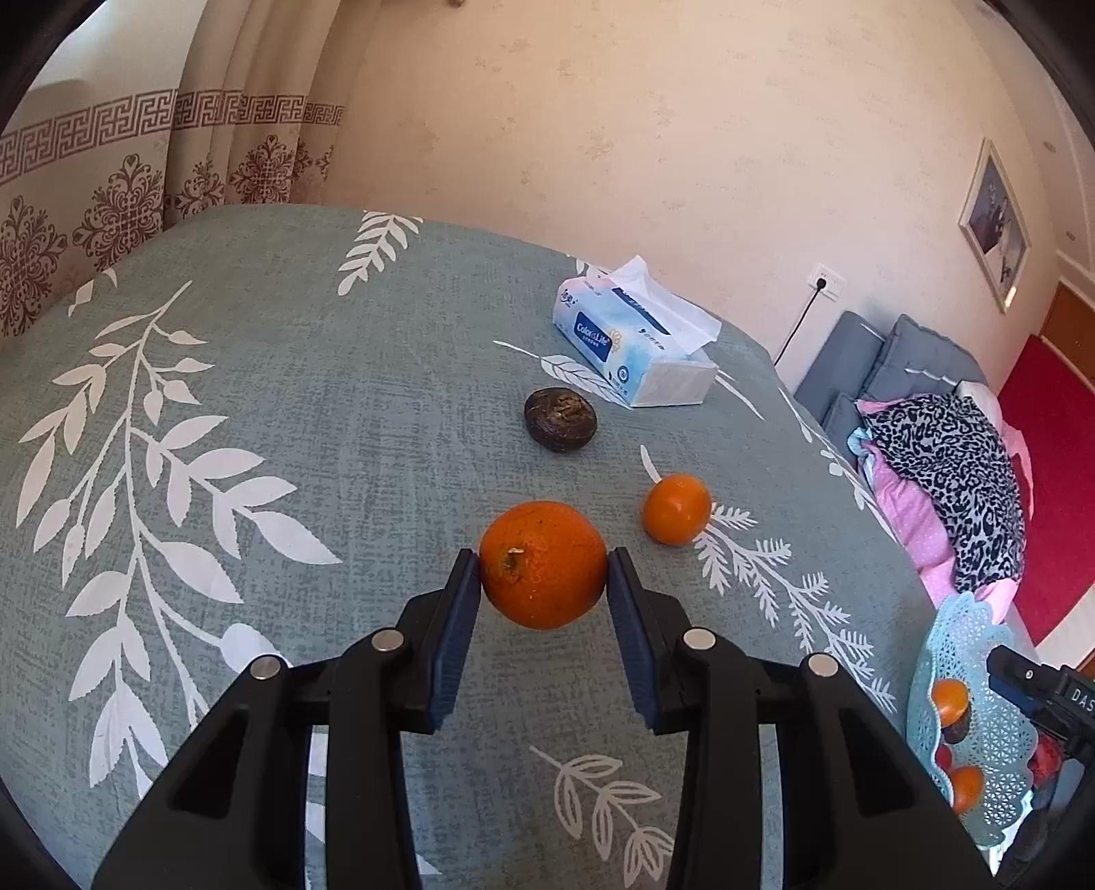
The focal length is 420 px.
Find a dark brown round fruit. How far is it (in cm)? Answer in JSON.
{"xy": [560, 420], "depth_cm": 23.0}
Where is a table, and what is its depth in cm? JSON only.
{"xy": [288, 384], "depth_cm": 20.1}
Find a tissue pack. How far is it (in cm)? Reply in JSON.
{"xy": [632, 343], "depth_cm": 29.0}
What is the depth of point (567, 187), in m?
0.904
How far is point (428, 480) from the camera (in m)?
0.197
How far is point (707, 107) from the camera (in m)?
0.769
